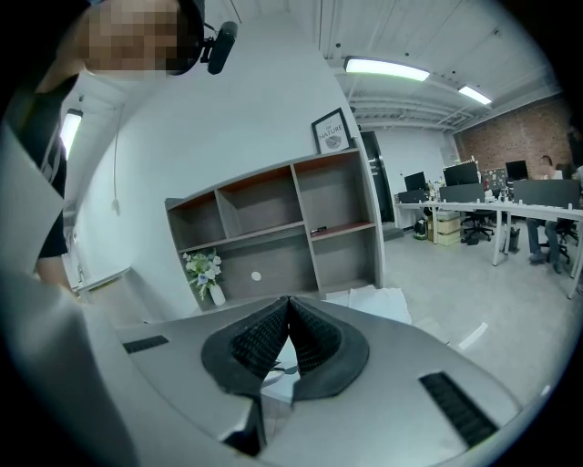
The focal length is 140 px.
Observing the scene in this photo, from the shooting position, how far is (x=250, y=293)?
68.9cm

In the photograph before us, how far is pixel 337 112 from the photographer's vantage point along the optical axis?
44.4 cm

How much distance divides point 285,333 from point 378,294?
53.4 cm

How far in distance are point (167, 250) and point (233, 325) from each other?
1018 millimetres

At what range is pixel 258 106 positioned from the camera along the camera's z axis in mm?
537

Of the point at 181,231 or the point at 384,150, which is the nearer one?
the point at 181,231

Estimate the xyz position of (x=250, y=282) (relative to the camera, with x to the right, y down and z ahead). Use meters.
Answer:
(-0.213, 0.270, 0.679)

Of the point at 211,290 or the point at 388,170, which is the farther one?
the point at 388,170

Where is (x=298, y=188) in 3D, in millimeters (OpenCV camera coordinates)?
(23, -147, 465)

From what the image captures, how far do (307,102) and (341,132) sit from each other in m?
0.267

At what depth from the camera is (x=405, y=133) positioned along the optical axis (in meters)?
2.544

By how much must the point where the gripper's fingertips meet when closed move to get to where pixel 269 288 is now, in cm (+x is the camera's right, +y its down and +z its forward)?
(-11.0, 24.7, 56.9)

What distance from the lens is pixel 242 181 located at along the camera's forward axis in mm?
510

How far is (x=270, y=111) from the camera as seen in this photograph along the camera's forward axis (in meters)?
0.539

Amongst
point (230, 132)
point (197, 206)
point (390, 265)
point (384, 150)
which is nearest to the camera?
point (230, 132)

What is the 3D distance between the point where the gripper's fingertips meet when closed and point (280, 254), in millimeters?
541

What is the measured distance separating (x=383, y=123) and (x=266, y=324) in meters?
4.204

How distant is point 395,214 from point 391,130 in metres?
2.196

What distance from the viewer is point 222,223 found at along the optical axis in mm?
509

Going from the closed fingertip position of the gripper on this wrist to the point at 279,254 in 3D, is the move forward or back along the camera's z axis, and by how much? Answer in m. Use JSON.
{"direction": "forward", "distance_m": 0.536}

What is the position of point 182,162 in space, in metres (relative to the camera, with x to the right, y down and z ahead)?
(-0.619, -0.386, 0.613)

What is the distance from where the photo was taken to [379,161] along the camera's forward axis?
9.402ft

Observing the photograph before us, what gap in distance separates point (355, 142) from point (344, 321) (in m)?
0.559

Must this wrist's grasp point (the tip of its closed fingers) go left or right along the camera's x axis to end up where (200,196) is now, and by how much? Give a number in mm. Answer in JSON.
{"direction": "left", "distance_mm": 379}

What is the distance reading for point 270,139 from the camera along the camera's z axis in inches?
22.14

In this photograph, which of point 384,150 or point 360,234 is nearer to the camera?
point 360,234

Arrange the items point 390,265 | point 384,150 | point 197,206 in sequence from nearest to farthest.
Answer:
point 197,206 < point 390,265 < point 384,150
